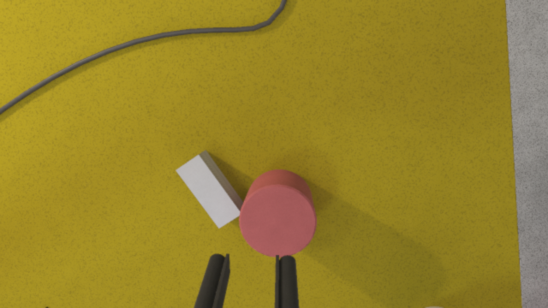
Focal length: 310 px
Query: Give the range difference of the spot at (545,72) relative to the spot at (82,206).
Result: Approximately 31.5 in
Query: Could you estimate how far the cylinder at (278,214) is from the camera?
Result: Approximately 8.6 in
Query: Estimate how far the spot at (408,291) lies from the block at (211,188) in the physical scene.
Result: Approximately 7.7 in
Query: I need the actual distance from the spot at (44,241) to the cylinder at (278,214), not the on-screen one.
Result: Approximately 9.0 in
Query: Checking: how far is the spot at (408,291) from my camera right now?
Result: Approximately 10.8 in
Query: How far back from the lens is the block at (211,188)?
Result: Approximately 9.6 in
